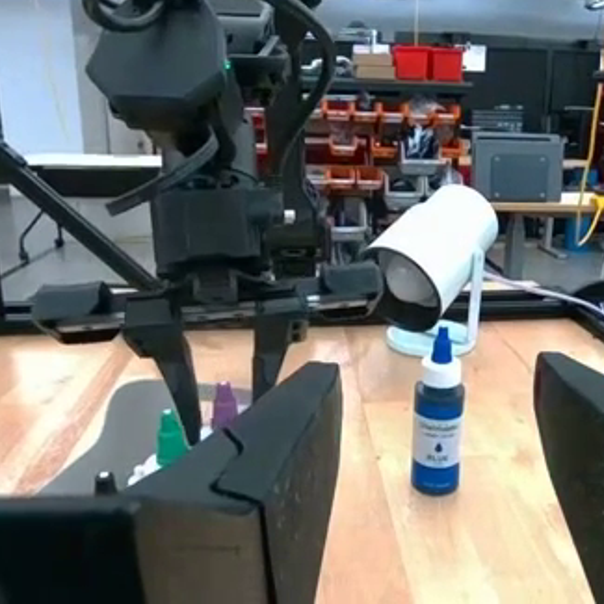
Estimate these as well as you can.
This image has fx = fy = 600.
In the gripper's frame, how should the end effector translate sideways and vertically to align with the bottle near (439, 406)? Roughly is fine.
1 inch to the right, 6 inches down
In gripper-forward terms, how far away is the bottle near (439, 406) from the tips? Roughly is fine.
9 inches
